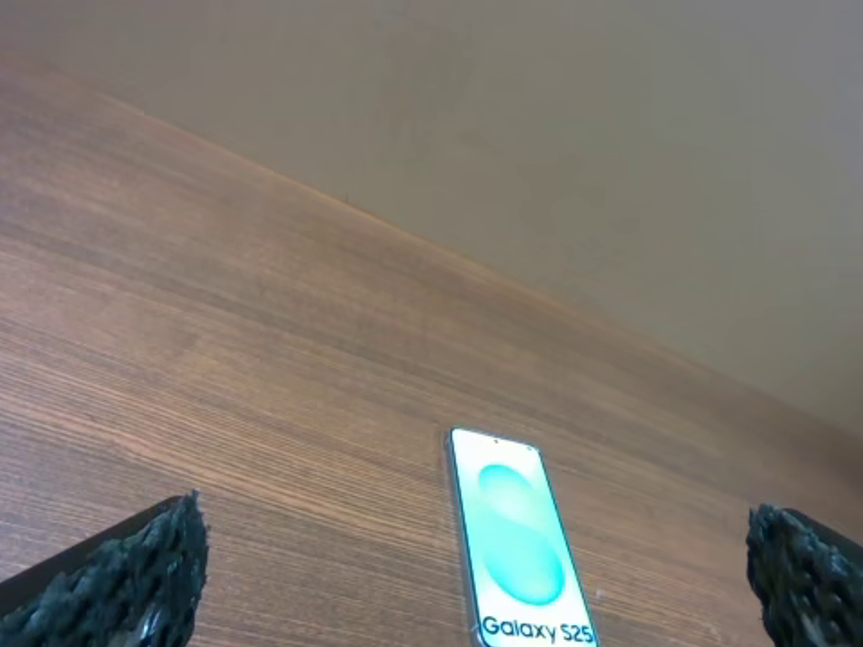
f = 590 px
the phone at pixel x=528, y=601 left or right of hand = Right.
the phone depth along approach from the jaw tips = 13.6 cm.
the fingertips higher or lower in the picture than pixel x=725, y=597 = Higher.
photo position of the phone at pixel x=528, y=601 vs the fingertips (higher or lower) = Lower.
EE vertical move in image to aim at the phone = Down.
